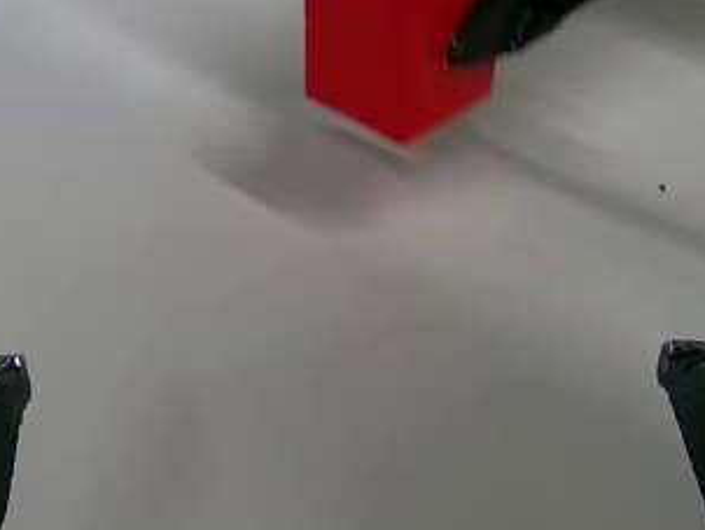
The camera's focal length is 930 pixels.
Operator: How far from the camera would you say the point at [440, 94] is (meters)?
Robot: 0.202
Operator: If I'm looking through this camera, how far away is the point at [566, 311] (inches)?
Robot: 7.1
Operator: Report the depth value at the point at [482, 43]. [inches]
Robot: 7.6
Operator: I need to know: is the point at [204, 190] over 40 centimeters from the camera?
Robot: no
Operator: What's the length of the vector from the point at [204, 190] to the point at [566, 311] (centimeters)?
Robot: 8.4
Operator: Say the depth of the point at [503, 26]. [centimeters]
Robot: 19.1
